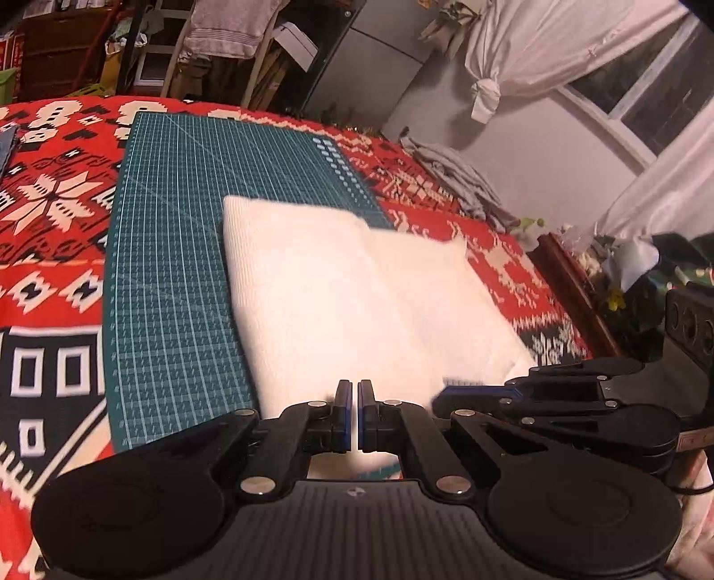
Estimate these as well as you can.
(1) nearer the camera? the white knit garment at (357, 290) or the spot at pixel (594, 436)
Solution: The spot at pixel (594, 436).
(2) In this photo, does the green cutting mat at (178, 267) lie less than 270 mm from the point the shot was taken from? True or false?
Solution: True.
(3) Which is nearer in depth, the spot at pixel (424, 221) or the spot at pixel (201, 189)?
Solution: The spot at pixel (201, 189).
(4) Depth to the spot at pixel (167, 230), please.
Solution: Approximately 221 mm.
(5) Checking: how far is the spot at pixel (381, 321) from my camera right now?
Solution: Approximately 240 mm.
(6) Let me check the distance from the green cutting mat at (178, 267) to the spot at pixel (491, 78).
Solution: Approximately 1519 mm.
